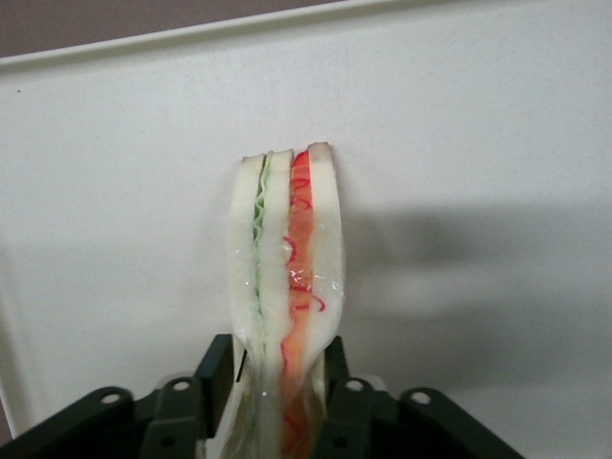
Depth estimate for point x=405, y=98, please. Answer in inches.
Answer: 7 in
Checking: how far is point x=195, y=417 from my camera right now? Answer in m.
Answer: 0.10 m
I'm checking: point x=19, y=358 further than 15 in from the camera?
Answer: no
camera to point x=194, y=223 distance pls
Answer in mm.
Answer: 210 mm
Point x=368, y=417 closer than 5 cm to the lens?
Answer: no
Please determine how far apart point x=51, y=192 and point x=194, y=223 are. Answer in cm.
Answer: 9 cm
